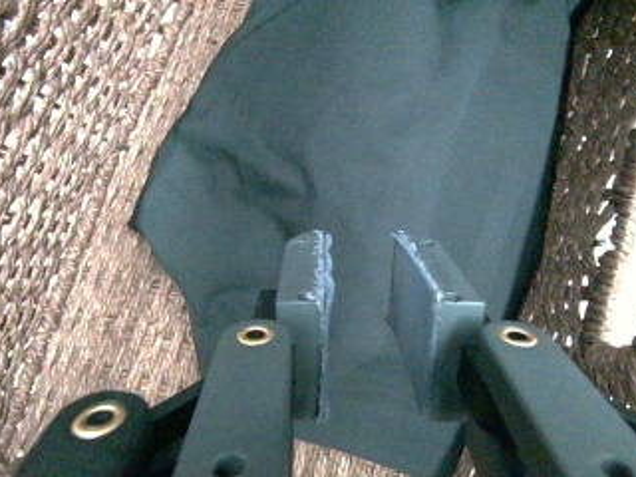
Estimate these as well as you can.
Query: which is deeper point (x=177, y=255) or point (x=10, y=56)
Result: point (x=177, y=255)
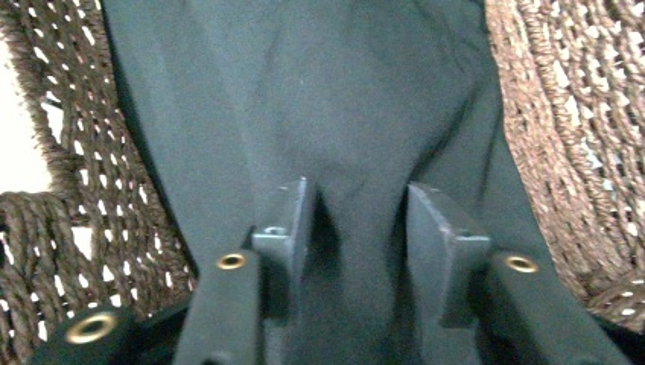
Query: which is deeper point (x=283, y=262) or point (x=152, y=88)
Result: point (x=152, y=88)
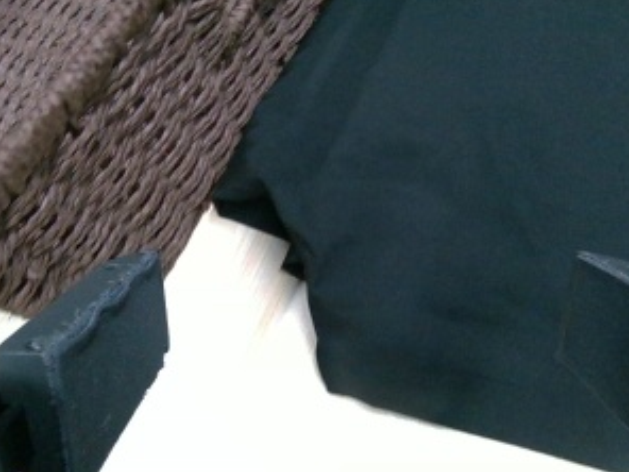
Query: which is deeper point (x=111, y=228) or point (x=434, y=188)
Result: point (x=434, y=188)
